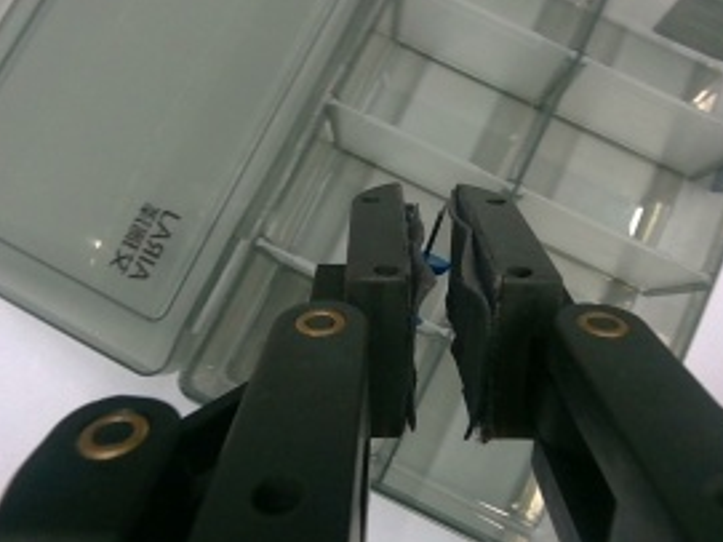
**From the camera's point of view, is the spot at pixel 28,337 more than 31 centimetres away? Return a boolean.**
False

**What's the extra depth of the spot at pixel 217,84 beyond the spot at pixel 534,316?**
Estimated 13.7 centimetres.

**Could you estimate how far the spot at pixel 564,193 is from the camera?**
I'd estimate 21.3 centimetres.

